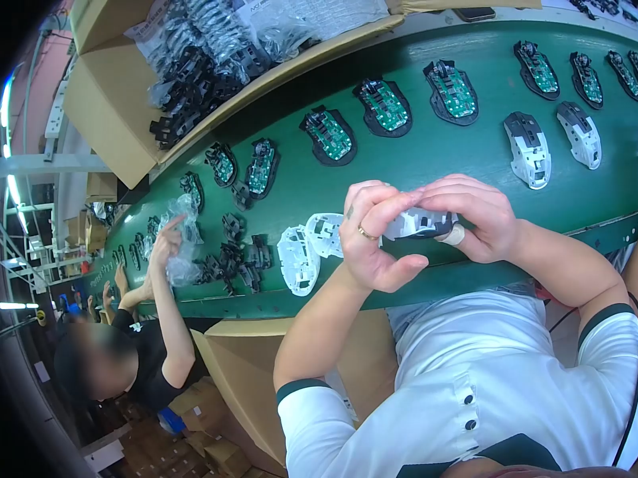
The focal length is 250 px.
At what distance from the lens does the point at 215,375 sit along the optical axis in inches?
23.22

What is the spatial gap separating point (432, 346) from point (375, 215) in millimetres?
251

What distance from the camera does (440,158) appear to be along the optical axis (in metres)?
0.317

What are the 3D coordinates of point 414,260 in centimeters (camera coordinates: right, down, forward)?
(8.0, 1.9, 19.6)

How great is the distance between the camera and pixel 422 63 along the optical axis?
0.977ft

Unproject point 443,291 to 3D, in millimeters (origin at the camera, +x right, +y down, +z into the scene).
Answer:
(184, 80, 327)

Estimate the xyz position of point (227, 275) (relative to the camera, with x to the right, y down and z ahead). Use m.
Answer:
(-0.209, 0.081, 0.527)

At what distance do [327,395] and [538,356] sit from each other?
0.931ft

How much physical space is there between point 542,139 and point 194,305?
0.844 meters

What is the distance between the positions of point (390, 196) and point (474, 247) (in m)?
0.104

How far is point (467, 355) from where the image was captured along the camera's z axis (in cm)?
27.0

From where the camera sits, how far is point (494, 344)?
254 millimetres

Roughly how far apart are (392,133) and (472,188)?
18.1 cm

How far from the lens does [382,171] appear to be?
36.6cm

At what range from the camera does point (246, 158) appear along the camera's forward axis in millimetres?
475

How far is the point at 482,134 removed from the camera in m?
0.278

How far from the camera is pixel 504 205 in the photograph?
189 mm

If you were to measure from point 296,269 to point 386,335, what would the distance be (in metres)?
0.242
